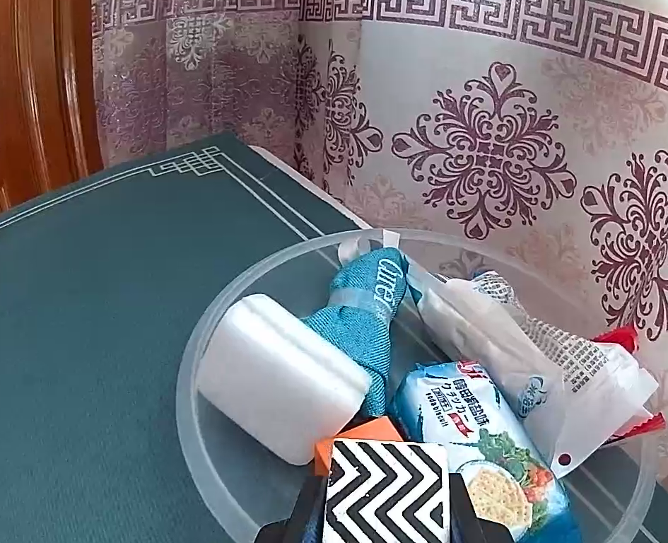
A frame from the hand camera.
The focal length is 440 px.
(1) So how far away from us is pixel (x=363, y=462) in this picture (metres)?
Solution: Roughly 0.098 m.
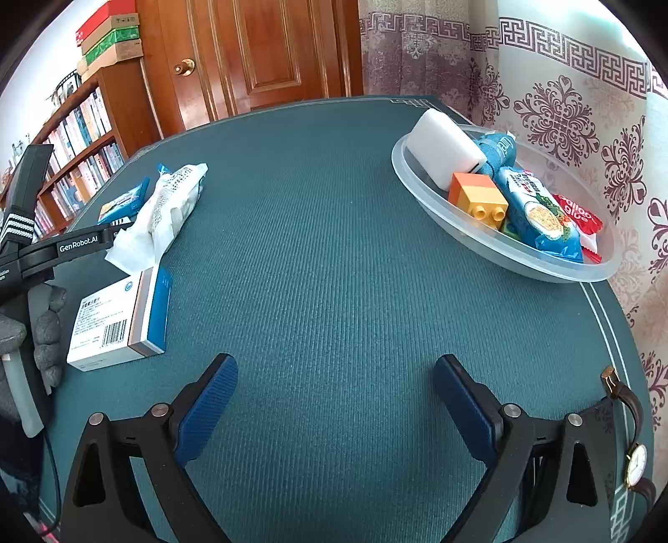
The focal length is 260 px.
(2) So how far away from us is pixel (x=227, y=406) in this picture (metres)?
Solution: Roughly 0.111 m.
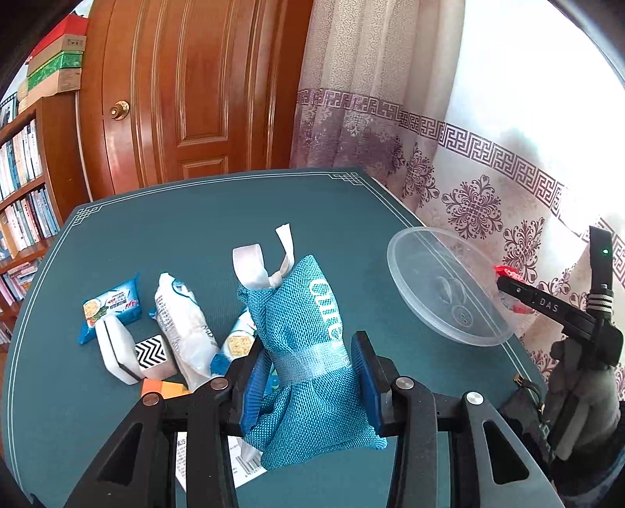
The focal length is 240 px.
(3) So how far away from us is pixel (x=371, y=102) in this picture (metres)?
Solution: Roughly 0.462 m.
